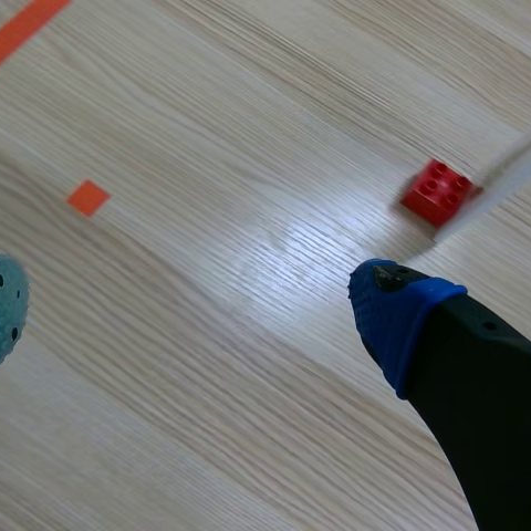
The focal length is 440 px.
Operator: From where this photo was taken, how far away is the red brick at pixel (439, 193)?
Robot: 300 mm
Operator: Could you tell me whether the red brick at pixel (439, 193) would fit into a gap 20 mm wide?
Robot: No
Operator: What's the distance to the white card at pixel (521, 166) from the camera position?
Robot: 234 mm
